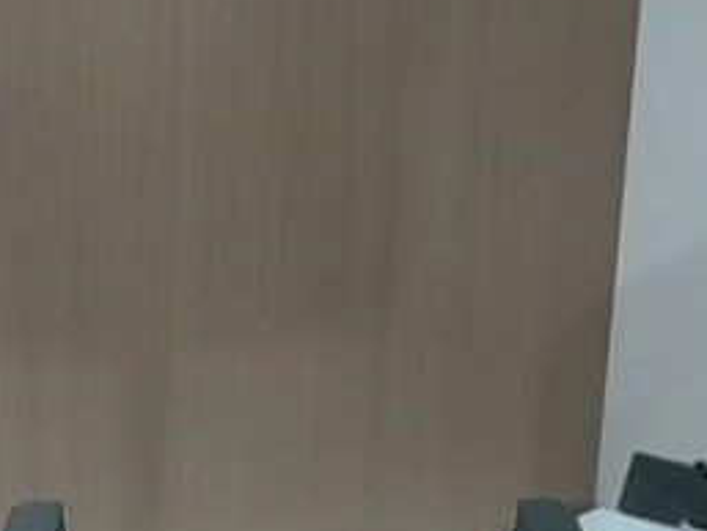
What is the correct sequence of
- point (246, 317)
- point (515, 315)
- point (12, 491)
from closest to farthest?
point (12, 491), point (246, 317), point (515, 315)

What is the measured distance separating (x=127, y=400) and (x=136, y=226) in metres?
0.088

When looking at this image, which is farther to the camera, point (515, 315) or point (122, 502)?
point (515, 315)

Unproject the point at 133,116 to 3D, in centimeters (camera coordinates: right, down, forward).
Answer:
(-10.8, -7.2, 52.5)

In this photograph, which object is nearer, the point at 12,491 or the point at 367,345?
the point at 12,491

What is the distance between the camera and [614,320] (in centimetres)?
88.4

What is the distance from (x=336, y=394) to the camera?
660 mm

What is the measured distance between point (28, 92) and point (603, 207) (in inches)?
19.60

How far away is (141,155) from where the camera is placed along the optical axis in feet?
1.741

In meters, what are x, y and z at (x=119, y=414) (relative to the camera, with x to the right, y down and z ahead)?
(-0.118, 0.075, 0.539)

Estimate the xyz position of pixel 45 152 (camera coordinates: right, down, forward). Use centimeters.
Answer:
(-14.3, -5.2, 49.3)

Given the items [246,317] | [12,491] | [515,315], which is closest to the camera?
[12,491]

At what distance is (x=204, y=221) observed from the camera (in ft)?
1.855

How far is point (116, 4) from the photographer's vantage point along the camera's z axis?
1.665 ft

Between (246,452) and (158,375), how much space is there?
84 millimetres

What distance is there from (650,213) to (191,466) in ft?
1.442

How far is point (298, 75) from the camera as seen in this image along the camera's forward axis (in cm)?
59.7

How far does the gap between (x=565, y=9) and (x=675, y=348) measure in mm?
273

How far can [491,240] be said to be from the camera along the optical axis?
752 millimetres

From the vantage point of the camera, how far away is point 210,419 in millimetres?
586

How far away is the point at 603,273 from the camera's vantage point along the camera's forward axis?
86.5cm

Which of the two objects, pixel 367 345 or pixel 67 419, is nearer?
pixel 67 419

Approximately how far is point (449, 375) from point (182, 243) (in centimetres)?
25.6
